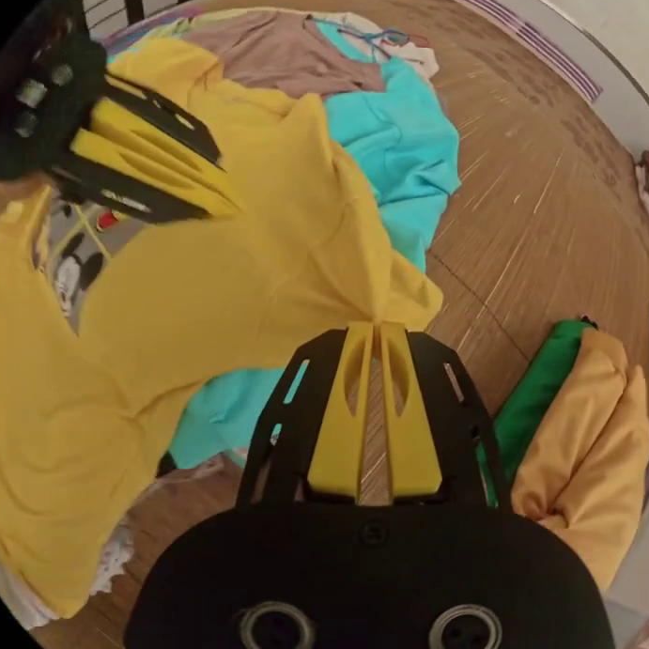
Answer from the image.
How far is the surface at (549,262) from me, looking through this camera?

31.3 cm

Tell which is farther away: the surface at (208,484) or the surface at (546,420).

the surface at (208,484)

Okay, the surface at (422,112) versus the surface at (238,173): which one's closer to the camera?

the surface at (238,173)

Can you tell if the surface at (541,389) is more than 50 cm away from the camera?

no

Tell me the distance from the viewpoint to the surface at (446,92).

35.9 cm

